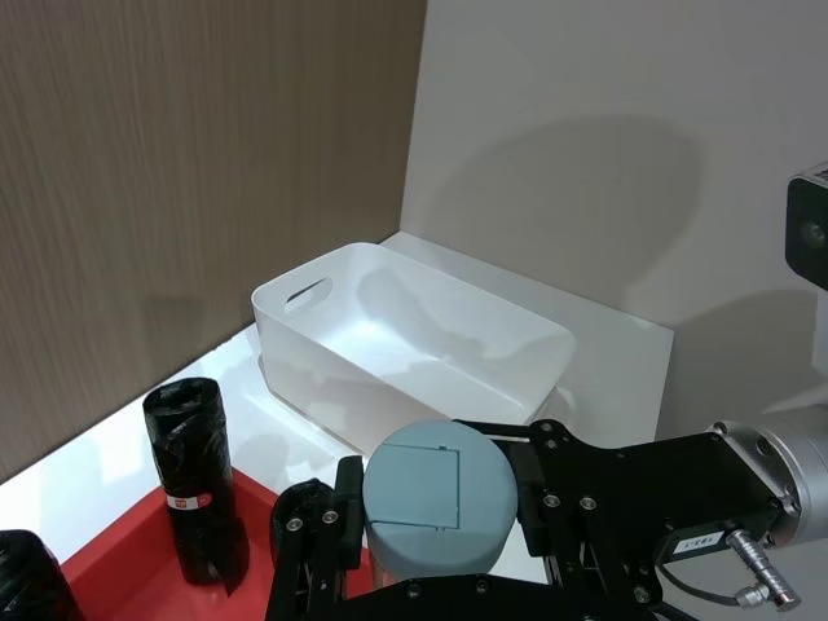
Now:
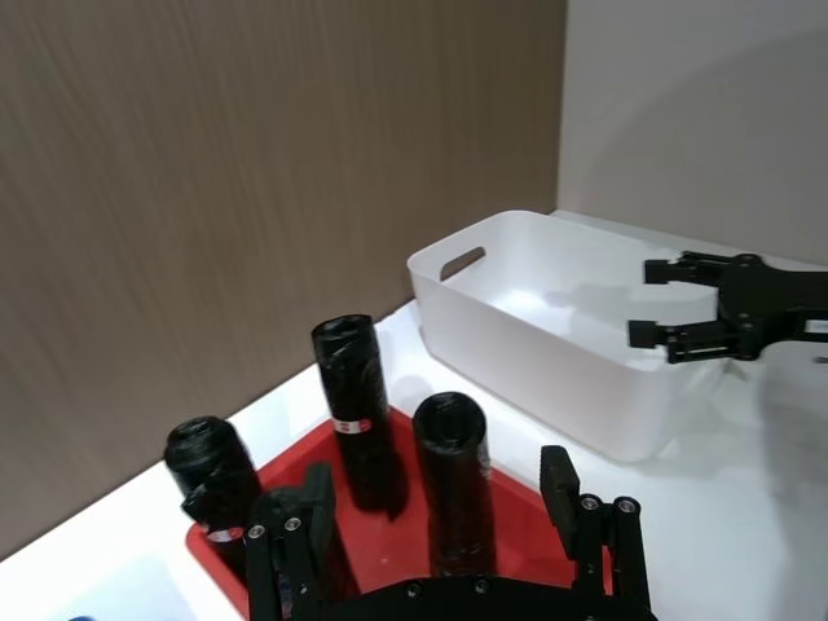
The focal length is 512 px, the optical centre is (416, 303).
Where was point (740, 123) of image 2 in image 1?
[563, 180]
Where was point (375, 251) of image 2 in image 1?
[213, 276]
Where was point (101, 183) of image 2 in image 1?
out of view
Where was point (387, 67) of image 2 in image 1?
[239, 82]
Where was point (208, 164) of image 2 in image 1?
[3, 179]
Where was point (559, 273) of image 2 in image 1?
[403, 307]
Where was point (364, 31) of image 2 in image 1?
[215, 40]
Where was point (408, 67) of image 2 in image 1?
[262, 84]
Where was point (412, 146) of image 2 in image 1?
[260, 166]
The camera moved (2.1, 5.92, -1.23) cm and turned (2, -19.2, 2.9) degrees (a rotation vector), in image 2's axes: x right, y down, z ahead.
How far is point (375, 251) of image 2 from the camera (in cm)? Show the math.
Same point in image 1: (213, 276)
Lens distortion: small
Corrected for the turn = (213, 276) rotated by (-2, 19.2, -2.9) degrees = (394, 301)
Parallax in y = 301 - 251 = 50 px
Pixels from centre = 301 - 303 = -2 px
Depth = (focal length * move down - pixels from centre * move ahead) / parallax = (512 * 5.92 - (-2) * (-1.23)) / 50 = (3031.04 - 2.46) / 50 = 3028.58 / 50 = 60.6 cm
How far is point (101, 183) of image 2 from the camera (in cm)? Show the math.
Same point in image 1: out of view, so can't triangulate
Depth: about 38.6 cm
